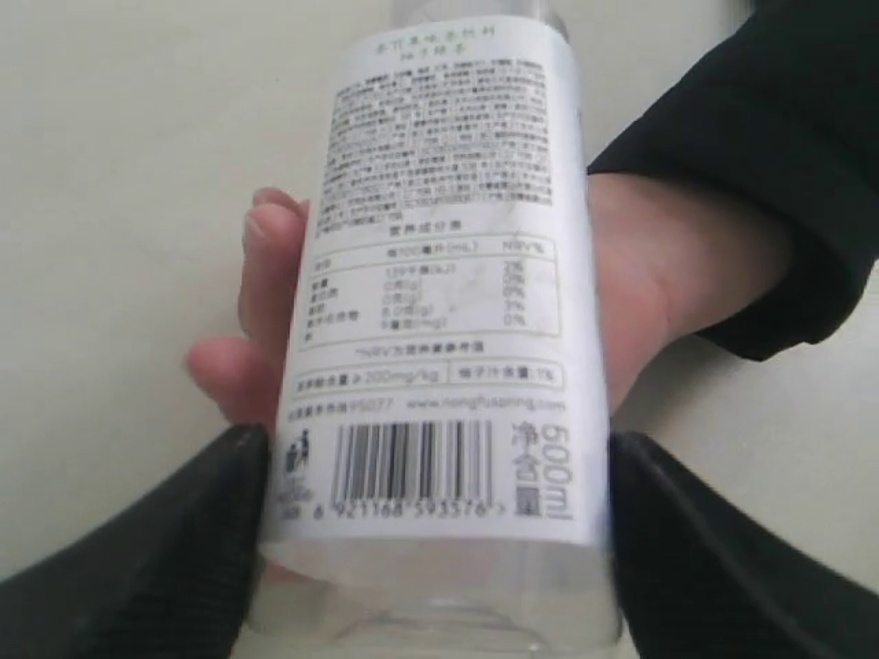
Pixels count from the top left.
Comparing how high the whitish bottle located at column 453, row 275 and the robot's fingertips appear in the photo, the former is higher.
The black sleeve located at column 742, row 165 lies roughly 12.9cm from the fingertips.
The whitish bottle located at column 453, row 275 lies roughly 3.7cm from the fingertips.
